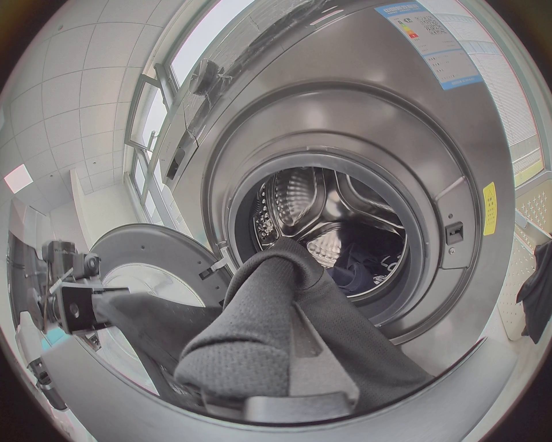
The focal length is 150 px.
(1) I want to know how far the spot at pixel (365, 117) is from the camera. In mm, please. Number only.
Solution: 110
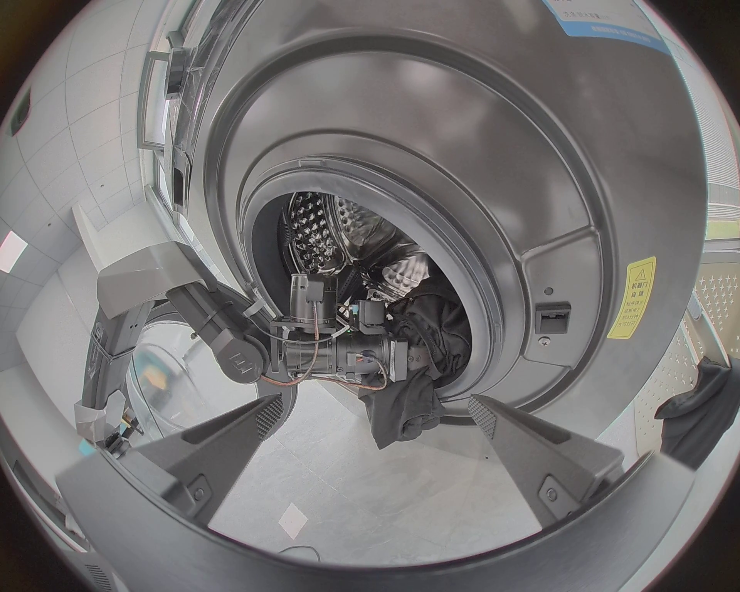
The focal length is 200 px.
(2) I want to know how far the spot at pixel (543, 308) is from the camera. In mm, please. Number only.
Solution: 97
